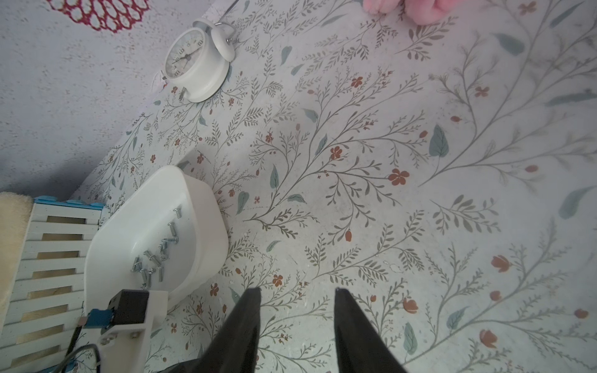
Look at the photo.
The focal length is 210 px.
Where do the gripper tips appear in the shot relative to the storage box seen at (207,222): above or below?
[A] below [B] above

[A] below

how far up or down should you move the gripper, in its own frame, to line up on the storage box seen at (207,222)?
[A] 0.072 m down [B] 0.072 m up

[A] 0.072 m down

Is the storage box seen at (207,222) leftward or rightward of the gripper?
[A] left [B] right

[A] left

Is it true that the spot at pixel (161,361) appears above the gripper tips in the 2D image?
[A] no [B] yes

[A] no

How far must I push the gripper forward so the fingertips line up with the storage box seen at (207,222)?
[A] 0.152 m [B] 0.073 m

[A] 0.152 m

